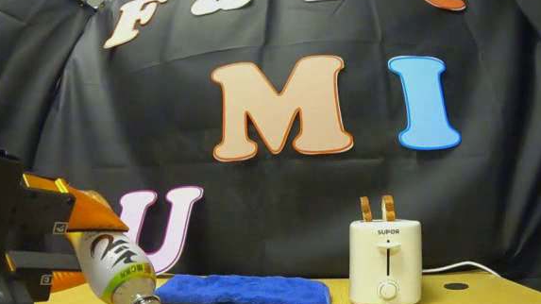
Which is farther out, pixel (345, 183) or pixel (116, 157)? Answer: Pixel (116, 157)
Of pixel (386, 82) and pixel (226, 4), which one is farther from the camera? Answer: Pixel (226, 4)
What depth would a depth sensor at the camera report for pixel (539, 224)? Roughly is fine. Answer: 59 centimeters
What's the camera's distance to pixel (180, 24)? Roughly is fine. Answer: 111 centimeters
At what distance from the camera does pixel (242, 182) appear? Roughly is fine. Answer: 90 centimeters
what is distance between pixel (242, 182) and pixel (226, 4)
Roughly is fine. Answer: 80 centimeters
